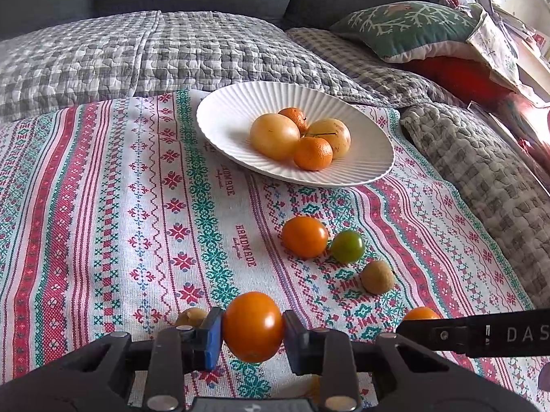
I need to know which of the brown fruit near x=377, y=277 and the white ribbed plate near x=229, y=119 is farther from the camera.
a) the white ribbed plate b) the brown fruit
a
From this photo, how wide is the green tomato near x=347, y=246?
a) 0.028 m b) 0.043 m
a
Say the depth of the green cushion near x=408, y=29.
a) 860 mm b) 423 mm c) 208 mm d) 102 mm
b
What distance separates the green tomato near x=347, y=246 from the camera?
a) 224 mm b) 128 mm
a
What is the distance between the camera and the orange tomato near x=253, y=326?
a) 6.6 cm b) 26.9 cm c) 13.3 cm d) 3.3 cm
c
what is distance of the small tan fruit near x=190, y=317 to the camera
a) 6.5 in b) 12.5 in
a
